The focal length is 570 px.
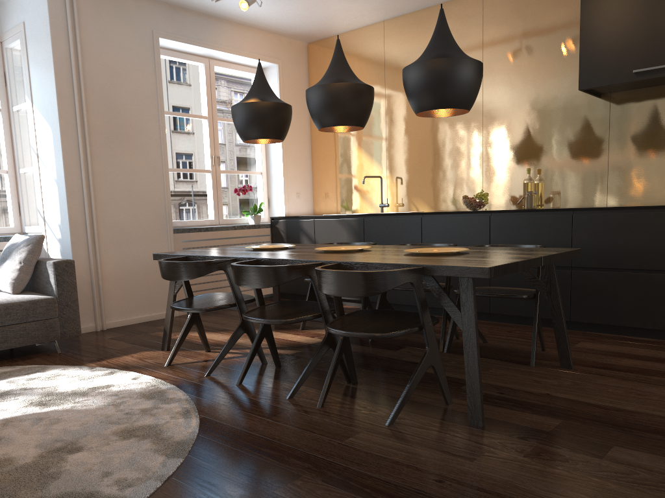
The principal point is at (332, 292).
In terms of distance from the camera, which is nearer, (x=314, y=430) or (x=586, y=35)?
(x=314, y=430)

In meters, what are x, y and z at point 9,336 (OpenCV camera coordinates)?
(-2.12, 0.29, 3.76)

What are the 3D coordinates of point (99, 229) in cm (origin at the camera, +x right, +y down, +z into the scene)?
(-194, -52, 477)

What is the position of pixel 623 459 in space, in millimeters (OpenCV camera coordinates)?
(1051, 605, 2073)

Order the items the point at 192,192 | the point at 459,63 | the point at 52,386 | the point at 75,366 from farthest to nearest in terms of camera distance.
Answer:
the point at 192,192
the point at 75,366
the point at 52,386
the point at 459,63

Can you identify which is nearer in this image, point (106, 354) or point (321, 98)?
point (321, 98)

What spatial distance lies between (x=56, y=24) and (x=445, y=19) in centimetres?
315

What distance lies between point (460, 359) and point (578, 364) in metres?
0.67

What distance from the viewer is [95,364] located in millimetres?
3683

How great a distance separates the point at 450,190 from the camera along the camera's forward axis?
17.9ft

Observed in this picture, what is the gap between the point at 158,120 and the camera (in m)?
5.10

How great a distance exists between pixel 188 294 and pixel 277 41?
359cm

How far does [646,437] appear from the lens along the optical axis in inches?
88.9

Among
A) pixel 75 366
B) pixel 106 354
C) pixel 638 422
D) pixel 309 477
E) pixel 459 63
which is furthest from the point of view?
pixel 106 354

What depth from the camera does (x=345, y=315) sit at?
2882 mm

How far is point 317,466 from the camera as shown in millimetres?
2101

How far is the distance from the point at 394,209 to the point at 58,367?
3565 millimetres

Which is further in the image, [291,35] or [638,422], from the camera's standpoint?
[291,35]

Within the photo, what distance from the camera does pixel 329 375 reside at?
9.23 feet

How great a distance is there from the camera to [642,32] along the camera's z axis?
12.6ft

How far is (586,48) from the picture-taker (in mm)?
4084

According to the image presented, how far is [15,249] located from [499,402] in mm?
3416

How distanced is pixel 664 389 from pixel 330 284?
1.75 metres
